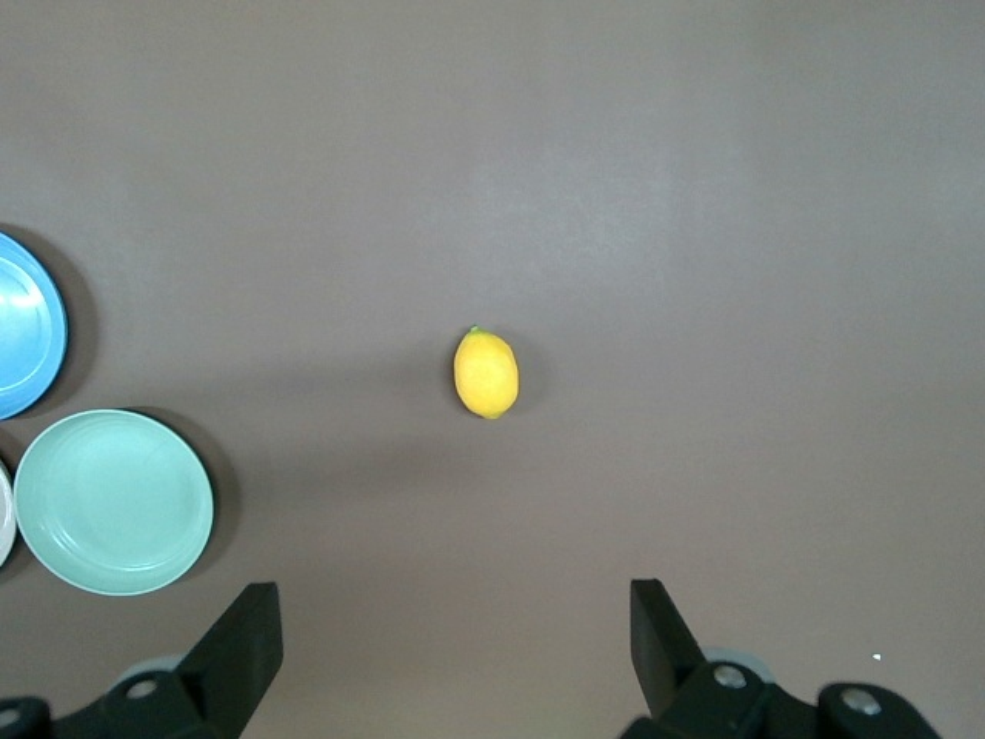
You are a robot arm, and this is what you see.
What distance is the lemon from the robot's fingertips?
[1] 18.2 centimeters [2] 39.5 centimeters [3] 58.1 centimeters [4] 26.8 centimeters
[2]
